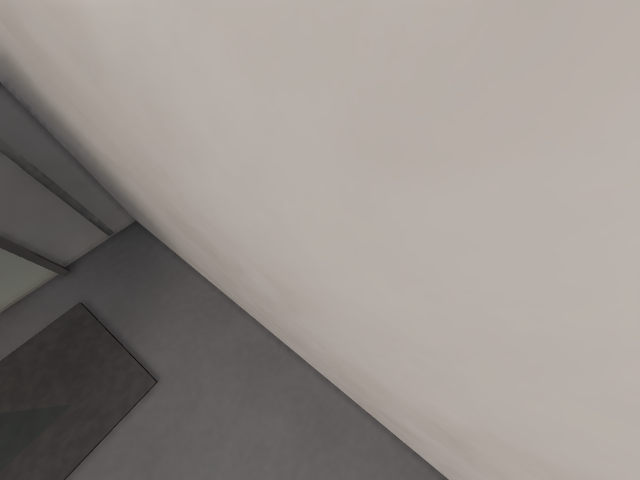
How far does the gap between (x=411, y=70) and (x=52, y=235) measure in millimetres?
2151

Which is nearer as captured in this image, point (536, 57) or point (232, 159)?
point (536, 57)

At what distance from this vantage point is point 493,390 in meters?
0.27

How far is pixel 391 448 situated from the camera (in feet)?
4.21

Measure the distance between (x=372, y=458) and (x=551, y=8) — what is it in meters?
1.74

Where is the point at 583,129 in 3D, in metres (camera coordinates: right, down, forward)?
(0.099, -0.041, 0.086)

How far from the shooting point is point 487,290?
0.17m

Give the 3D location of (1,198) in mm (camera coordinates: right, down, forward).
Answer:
(-1606, -209, 1162)

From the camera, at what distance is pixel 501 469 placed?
47.9 cm

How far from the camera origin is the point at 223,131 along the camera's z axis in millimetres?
231

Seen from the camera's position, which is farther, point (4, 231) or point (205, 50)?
point (4, 231)

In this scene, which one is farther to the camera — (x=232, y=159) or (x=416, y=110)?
(x=232, y=159)

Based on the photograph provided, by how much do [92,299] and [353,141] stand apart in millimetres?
2074

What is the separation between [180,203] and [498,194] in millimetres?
608

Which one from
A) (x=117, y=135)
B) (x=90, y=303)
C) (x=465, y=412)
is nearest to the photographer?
(x=465, y=412)

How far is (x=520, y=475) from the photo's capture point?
1.409ft

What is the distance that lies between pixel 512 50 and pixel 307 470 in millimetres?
1696

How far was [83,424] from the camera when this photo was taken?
118.1 centimetres

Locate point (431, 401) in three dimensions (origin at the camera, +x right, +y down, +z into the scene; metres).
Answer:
(0.214, 0.310, 0.442)

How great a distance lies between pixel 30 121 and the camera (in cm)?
110.0

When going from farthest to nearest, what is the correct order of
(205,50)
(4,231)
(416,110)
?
1. (4,231)
2. (205,50)
3. (416,110)

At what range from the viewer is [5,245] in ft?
4.00

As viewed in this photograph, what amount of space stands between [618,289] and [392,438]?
164.1cm
